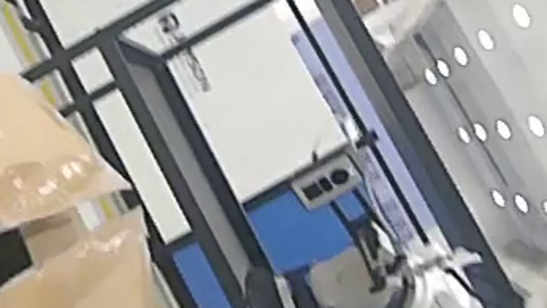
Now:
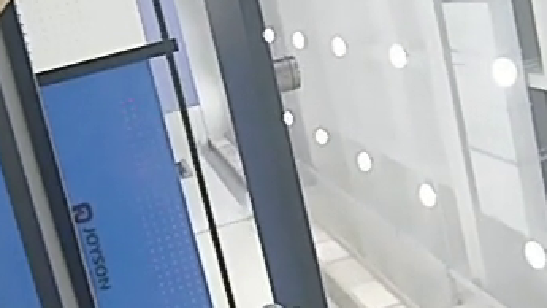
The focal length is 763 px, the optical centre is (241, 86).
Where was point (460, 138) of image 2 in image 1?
out of view
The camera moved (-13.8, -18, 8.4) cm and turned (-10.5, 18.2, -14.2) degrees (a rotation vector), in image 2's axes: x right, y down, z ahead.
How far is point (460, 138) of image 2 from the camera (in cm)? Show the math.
In image 1: out of view, so can't triangulate
Estimated depth ~ 614.5 cm
